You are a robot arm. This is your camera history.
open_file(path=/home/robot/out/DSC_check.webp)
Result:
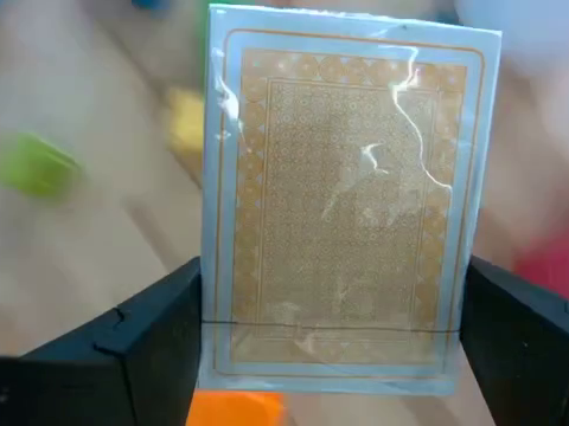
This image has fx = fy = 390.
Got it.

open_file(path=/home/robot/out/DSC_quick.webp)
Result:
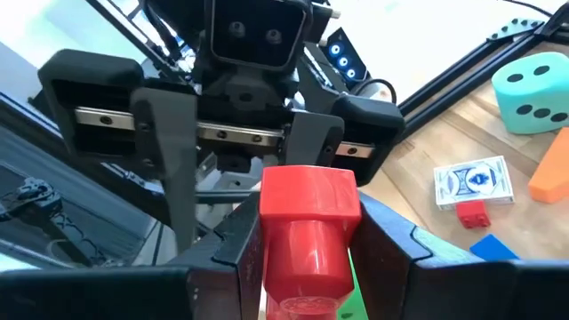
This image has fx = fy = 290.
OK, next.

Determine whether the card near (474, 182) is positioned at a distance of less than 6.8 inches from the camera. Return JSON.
{"estimate": false}
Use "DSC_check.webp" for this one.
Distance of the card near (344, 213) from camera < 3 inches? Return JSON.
{"estimate": false}
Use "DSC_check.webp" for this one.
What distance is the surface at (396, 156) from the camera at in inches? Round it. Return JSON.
{"estimate_in": 3}
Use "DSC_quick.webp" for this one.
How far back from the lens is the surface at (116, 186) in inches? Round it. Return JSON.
{"estimate_in": 20}
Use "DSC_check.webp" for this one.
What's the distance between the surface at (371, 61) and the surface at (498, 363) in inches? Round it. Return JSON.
{"estimate_in": 3}
